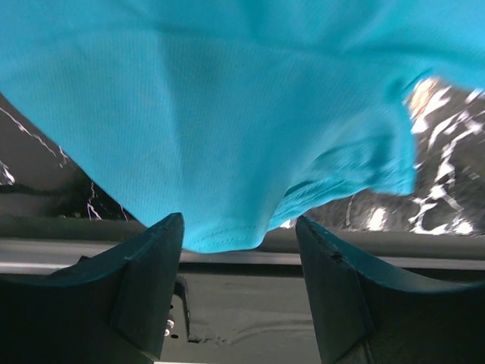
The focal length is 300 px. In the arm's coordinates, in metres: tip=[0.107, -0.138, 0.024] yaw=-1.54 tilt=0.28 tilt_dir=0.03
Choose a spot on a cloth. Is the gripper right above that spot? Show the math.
Cloth: at (236, 115)
Where the gripper would land: (240, 206)
Gap right in the picture ≈ -0.001 m
Gap up in the picture ≈ 0.051 m
Picture right, in the arm's axes = (cos(yaw), sin(yaw)) = (cos(-1.54), sin(-1.54)) = (0.031, -1.000)
Picture up, in the arm's axes = (-sin(yaw), cos(yaw)) = (1.000, 0.031)
Move = gap right × picture right + gap up × picture up = -0.001 × (0.031, -1.000) + 0.051 × (1.000, 0.031) = (0.051, 0.003) m
Target = tip + move = (0.107, -0.138) + (0.051, 0.003) = (0.158, -0.135) m
Distance to move = √(0.051² + 0.003²) = 0.051 m
Lined up (within 0.02 m)? 0.051 ≥ 0.02, so no
